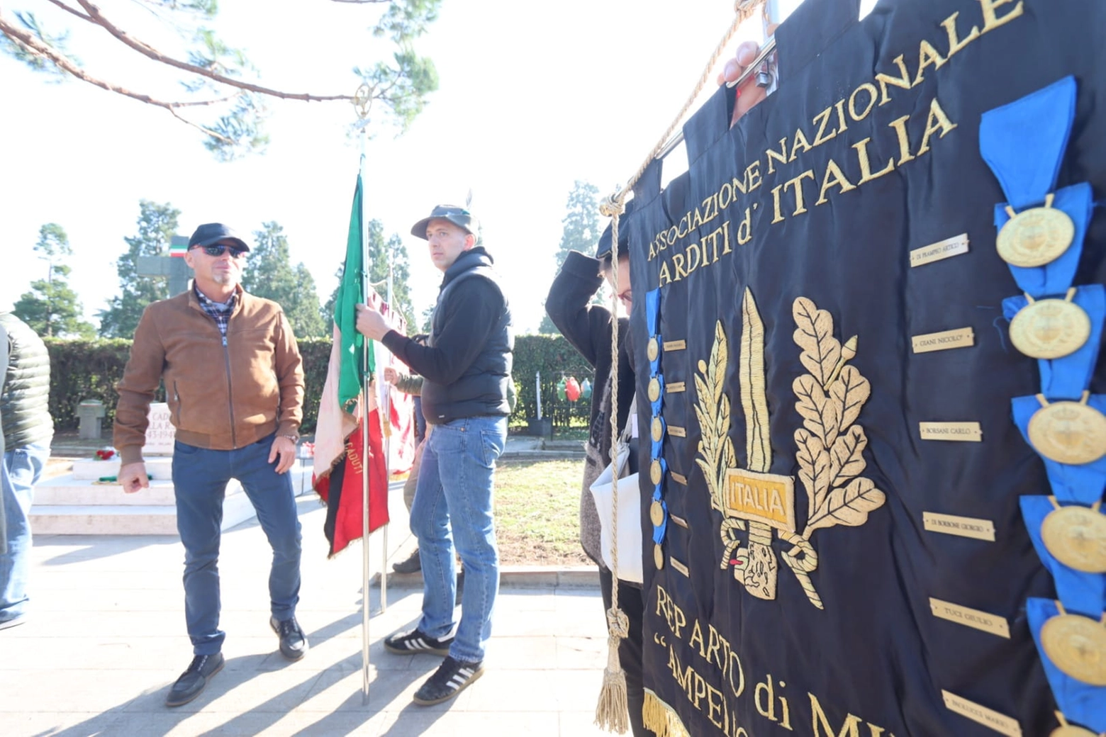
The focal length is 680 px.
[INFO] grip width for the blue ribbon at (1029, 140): 3.6 centimeters
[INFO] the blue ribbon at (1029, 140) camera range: 26.8 centimeters
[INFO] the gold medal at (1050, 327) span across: 3.1 centimeters
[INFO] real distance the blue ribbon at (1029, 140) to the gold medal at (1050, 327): 7.5 centimeters
